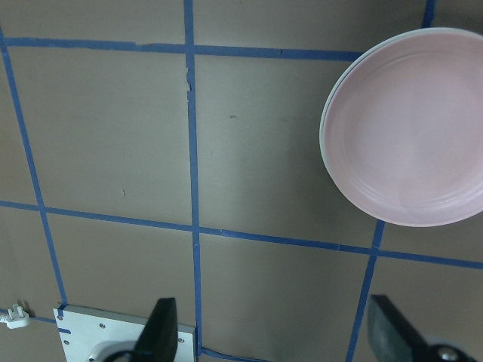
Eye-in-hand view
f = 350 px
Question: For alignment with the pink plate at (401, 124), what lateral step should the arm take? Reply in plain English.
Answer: From here, 15.7 centimeters to the right.

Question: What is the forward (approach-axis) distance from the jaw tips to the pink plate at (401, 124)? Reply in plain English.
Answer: About 23.2 centimeters.

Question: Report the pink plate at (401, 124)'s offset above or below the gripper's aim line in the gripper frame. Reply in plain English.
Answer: Nudge it 9.4 centimeters up.

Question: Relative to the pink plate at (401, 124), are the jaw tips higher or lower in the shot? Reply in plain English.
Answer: In the shot, the jaw tips appear lower than the pink plate at (401, 124).

